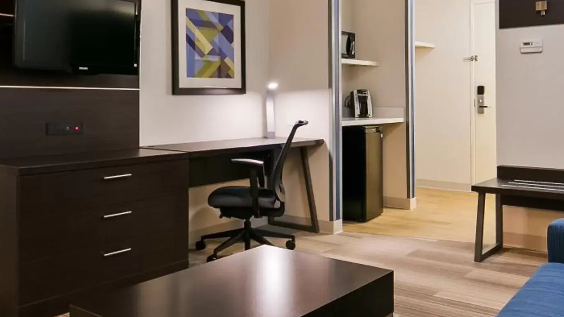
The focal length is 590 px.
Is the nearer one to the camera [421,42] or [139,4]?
[139,4]

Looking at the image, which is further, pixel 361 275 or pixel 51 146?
pixel 51 146

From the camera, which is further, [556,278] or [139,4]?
[139,4]

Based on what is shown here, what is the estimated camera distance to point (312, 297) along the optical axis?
198 centimetres

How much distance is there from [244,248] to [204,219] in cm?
49

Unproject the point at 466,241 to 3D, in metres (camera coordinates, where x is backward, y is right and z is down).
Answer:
(-4.76, 1.49, 0.66)

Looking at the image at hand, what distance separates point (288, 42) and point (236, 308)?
12.1 ft

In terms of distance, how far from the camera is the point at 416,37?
738 cm

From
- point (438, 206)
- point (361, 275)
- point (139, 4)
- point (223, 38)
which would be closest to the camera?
point (361, 275)

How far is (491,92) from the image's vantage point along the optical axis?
6.86m

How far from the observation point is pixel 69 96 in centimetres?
375

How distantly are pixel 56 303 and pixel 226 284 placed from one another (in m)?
1.45

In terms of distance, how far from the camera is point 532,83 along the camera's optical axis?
4306 mm

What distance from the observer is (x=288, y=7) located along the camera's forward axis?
524 centimetres

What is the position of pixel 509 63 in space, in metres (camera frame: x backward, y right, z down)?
(-4.40, 1.73, -0.72)

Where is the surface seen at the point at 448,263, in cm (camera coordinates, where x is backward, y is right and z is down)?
(-409, 116, 72)

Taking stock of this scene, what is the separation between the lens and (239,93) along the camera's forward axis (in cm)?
513

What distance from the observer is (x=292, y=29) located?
5.23 m

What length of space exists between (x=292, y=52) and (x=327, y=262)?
10.3 feet

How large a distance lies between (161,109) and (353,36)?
2.59 metres

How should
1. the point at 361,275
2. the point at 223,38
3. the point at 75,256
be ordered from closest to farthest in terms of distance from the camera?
the point at 361,275, the point at 75,256, the point at 223,38

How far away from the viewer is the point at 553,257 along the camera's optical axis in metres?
2.30

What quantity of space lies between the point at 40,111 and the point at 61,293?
1115 millimetres
